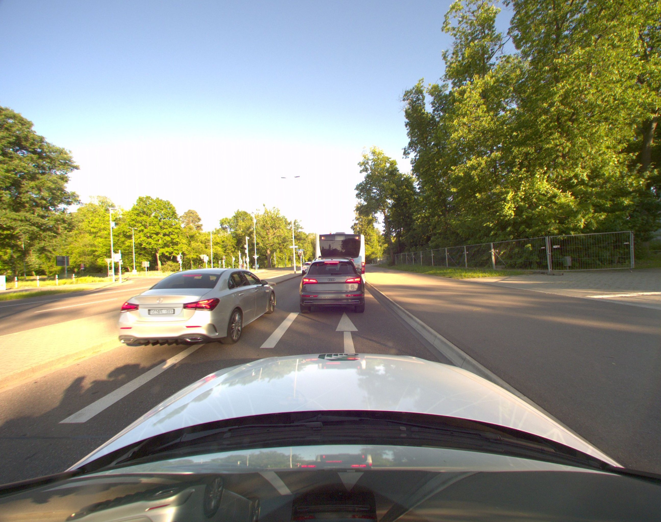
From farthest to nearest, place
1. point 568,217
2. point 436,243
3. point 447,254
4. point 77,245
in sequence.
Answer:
point 77,245
point 436,243
point 447,254
point 568,217

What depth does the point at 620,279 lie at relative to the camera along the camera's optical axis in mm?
9445

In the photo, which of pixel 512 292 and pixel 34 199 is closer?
pixel 512 292

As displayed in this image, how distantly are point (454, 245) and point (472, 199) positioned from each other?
4714mm

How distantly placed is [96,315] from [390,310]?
888 cm

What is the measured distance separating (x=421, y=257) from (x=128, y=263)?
76646 mm

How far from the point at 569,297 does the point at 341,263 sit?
642 centimetres

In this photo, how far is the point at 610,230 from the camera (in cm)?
1273

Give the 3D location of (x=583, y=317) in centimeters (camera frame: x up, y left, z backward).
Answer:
(-113, -489, -486)

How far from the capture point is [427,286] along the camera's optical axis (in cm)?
1132

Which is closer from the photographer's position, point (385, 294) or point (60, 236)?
point (385, 294)

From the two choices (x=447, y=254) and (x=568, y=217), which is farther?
(x=447, y=254)

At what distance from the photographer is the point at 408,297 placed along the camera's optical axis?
853 centimetres

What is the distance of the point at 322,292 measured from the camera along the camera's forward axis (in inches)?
261

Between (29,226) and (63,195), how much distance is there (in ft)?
21.3

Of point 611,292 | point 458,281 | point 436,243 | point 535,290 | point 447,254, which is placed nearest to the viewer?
point 611,292

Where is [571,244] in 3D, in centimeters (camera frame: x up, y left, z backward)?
(88, -1351, -1412)

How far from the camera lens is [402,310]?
265 inches

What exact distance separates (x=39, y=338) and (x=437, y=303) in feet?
29.7

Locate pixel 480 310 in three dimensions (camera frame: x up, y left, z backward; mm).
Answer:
(-1230, -3568, -6057)

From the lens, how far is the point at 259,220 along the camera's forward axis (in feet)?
222

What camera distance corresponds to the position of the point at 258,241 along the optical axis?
2641 inches

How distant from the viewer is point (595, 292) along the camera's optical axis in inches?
291
